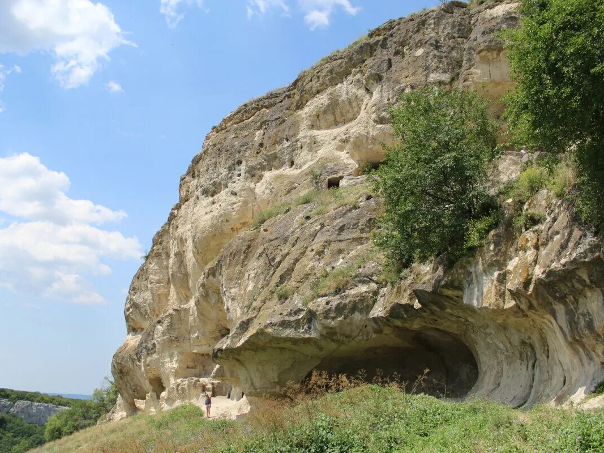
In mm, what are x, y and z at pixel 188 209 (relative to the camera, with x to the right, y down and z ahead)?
(-5941, -872, 27655)

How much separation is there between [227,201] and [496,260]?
14883 millimetres

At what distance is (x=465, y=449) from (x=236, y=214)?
16776 mm

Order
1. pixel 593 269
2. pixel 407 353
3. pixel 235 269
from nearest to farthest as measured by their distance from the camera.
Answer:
pixel 593 269 < pixel 407 353 < pixel 235 269

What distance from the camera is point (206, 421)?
17560 mm

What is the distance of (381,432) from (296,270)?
21.5 ft

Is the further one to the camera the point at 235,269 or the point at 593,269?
the point at 235,269

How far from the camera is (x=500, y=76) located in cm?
1829

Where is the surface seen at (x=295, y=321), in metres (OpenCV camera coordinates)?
(-0.18, 2.44, 13.71)

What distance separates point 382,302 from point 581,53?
685cm

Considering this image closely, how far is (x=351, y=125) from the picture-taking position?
20.8m

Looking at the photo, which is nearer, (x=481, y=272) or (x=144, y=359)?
(x=481, y=272)

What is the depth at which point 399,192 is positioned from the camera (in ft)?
42.1

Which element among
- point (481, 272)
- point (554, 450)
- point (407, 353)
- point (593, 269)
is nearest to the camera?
point (554, 450)

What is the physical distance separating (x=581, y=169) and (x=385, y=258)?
5.49 meters

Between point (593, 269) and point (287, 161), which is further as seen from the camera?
point (287, 161)

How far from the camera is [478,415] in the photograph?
910cm

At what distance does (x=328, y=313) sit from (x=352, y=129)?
9.28 metres

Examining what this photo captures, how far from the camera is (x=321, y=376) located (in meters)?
14.8

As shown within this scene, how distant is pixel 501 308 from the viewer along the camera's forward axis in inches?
408

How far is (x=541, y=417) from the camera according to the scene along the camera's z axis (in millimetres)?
8077

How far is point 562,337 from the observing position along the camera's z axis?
9500 millimetres

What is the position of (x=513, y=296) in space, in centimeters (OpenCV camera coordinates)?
(396, 132, 1004)
